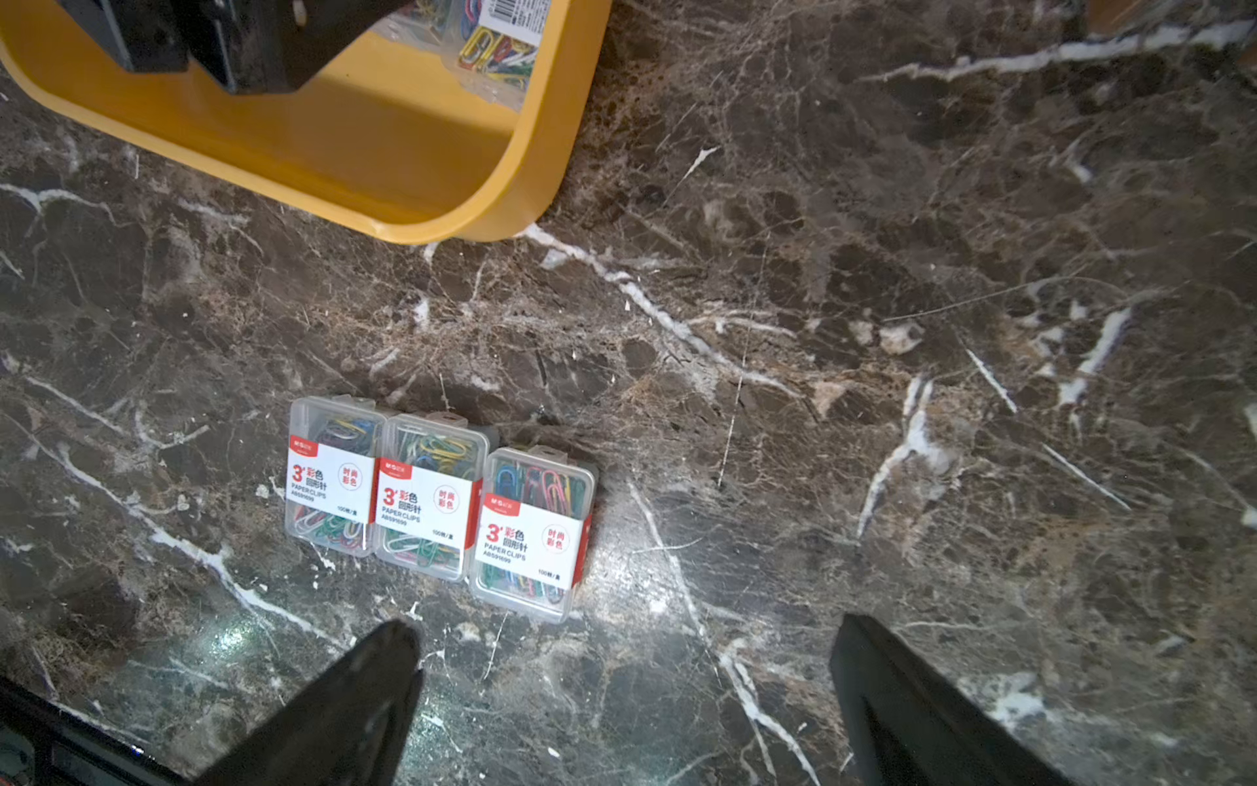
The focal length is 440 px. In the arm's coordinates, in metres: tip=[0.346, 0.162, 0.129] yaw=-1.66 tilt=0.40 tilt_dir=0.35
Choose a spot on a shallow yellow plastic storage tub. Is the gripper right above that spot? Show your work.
Shallow yellow plastic storage tub: at (382, 149)
Spot straight below the gripper: (673, 478)
Error right in the image ≈ -0.144 m
Error up in the image ≈ 0.148 m
Image right, in the arm's axes = (cos(yaw), sin(yaw)) = (cos(-1.66), sin(-1.66)) = (-0.089, -0.996)
Image up, in the arm's axes = (-sin(yaw), cos(yaw)) = (0.996, -0.089)
Move = error right × image right + error up × image up = -0.144 × (-0.089, -0.996) + 0.148 × (0.996, -0.089) = (0.160, 0.130) m
New position = tip + move = (0.346, 0.162) + (0.160, 0.130) = (0.506, 0.292) m
Distance to move = √(0.160² + 0.130²) = 0.206 m
Lined up (within 0.02 m)? 0.206 ≥ 0.02, so no
